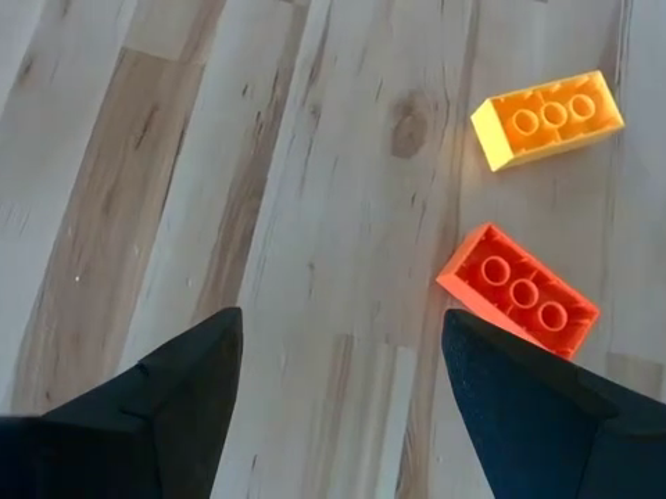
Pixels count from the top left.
distance camera pixel (x=333, y=190)
(in centimeters) Answer: Roughly 22.4 cm
Checking: how far is pixel (x=325, y=404) from my camera right now (centimeters)? Answer: Roughly 20.3 cm
Give the 3D distance separating pixel (x=114, y=40) and pixel (x=135, y=185). (in centimeters) Answer: Roughly 7.9 cm
please estimate depth for pixel (x=15, y=196)
(in centimeters) Answer: Roughly 20.1 cm
Could you estimate how far pixel (x=512, y=449) is from the camera (centimeters)? Answer: Roughly 7.9 cm
What's the depth to pixel (x=114, y=40) (centimeters)? Answer: Roughly 22.3 cm
Straight-line distance, pixel (x=15, y=196) to pixel (x=512, y=449) (centimeters)? Answer: Roughly 22.5 cm
